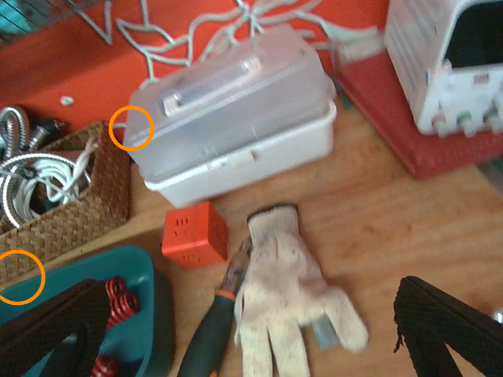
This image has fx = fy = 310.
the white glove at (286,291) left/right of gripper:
right
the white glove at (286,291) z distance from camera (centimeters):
30.1
